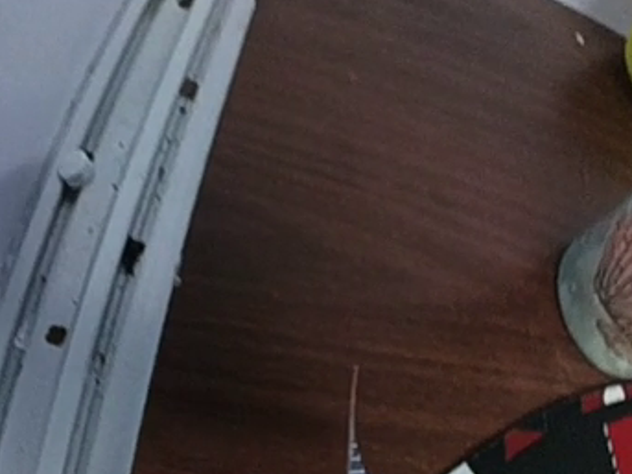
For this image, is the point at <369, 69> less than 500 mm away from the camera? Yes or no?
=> yes
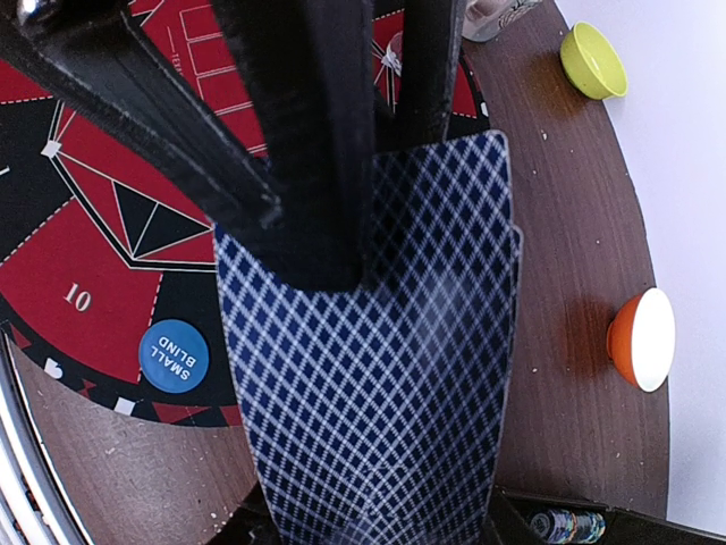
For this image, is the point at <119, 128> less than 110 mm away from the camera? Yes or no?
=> yes
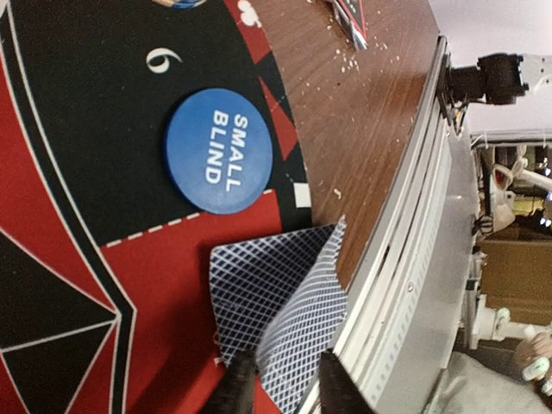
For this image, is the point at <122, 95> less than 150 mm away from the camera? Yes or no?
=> yes
